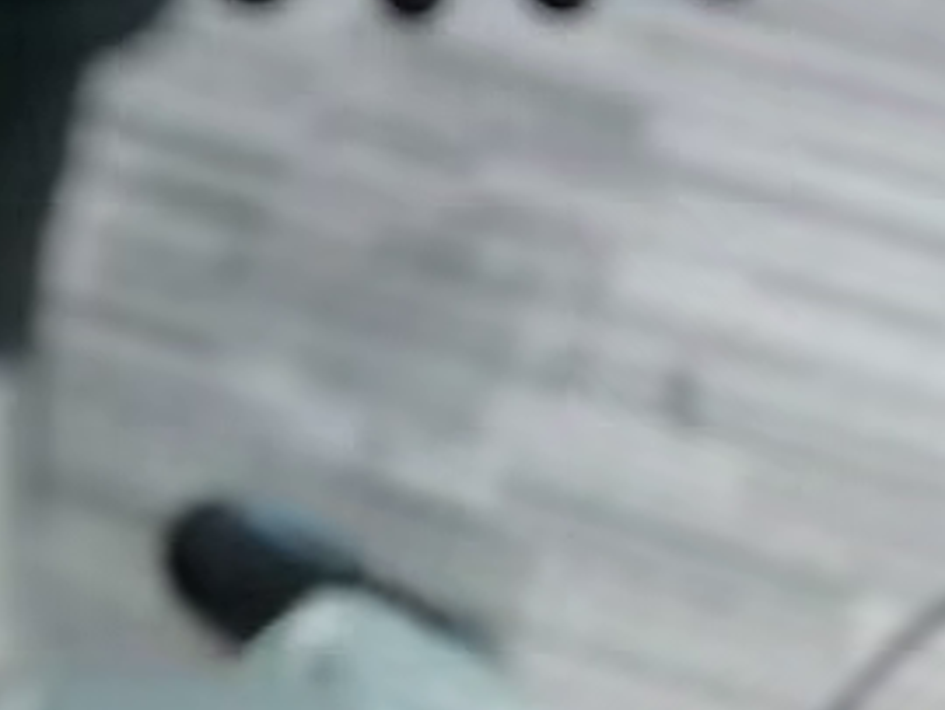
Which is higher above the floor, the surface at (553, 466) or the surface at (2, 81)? the surface at (2, 81)
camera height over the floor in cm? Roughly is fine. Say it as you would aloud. sixty-four centimetres
